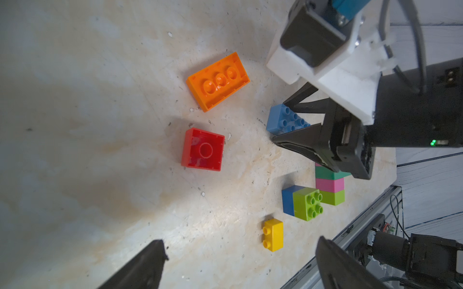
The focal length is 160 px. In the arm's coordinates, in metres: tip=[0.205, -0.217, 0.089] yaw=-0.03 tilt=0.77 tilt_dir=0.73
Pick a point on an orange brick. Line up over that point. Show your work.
Orange brick: pixel (216, 81)
Where the gripper would land: (192, 211)
Offset right in the picture ≈ 0.015 m
Offset up in the picture ≈ 0.118 m
Picture right, in the arm's axes = (cos(yaw), sin(yaw)) = (cos(-0.03), sin(-0.03)) = (1.000, -0.030)
Picture up, in the arm's axes = (-sin(yaw), cos(yaw)) = (0.030, 1.000)
Move = offset right × picture right + offset up × picture up = 0.015 × (1.000, -0.030) + 0.118 × (0.030, 1.000) = (0.019, 0.118) m
New position = tip + move = (0.205, -0.217) + (0.019, 0.118) = (0.224, -0.099) m
Distance to move = √(0.019² + 0.118²) = 0.120 m
Lined up before the move (within 0.02 m)? 0.120 ≥ 0.02, so no
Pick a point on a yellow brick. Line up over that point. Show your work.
Yellow brick: pixel (272, 229)
Where the gripper would land: (192, 211)
Offset right in the picture ≈ 0.094 m
Offset up in the picture ≈ -0.032 m
Picture right, in the arm's axes = (cos(yaw), sin(yaw)) = (cos(-0.03), sin(-0.03)) = (1.000, -0.030)
Picture up, in the arm's axes = (-sin(yaw), cos(yaw)) = (0.030, 1.000)
Move = offset right × picture right + offset up × picture up = 0.094 × (1.000, -0.030) + (-0.032) × (0.030, 1.000) = (0.093, -0.035) m
New position = tip + move = (0.205, -0.217) + (0.093, -0.035) = (0.298, -0.252) m
Distance to move = √(0.093² + (-0.035)²) = 0.099 m
Lined up before the move (within 0.02 m)? 0.099 ≥ 0.02, so no
